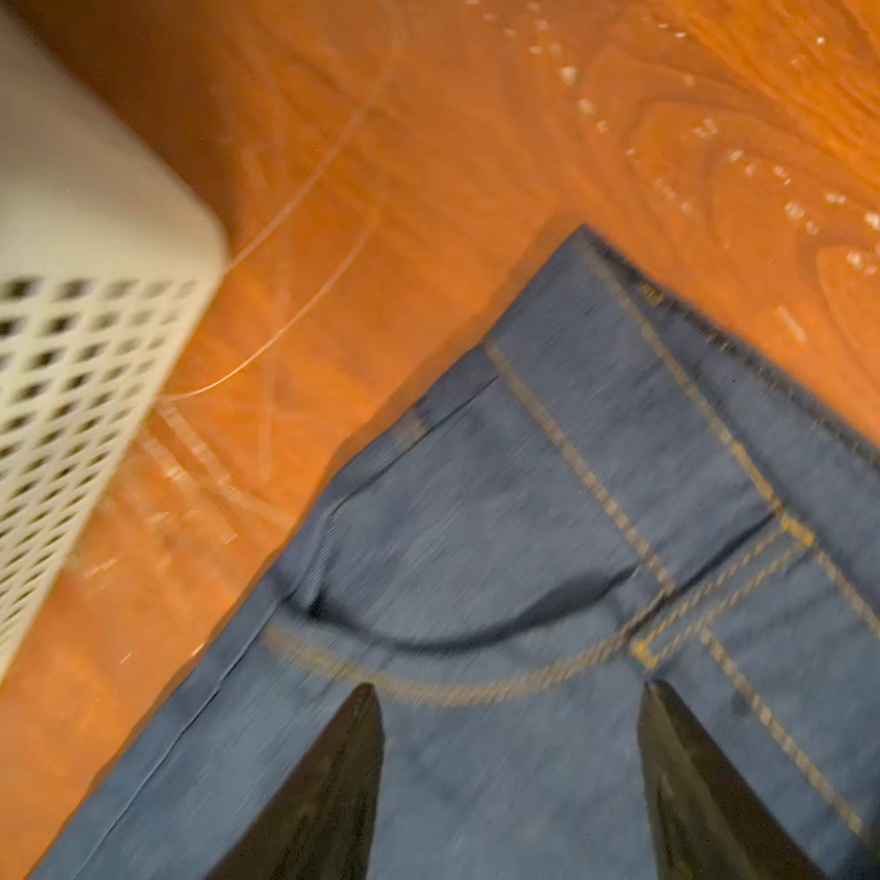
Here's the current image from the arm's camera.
- Can you tell me whether moving the gripper 20 cm forward would bring its fingertips beyond the waistband at (635, 365)? Answer yes or no.
- yes
- Tell me: which way should the gripper move sideways to avoid the waistband at (635, 365), left or right?
- left
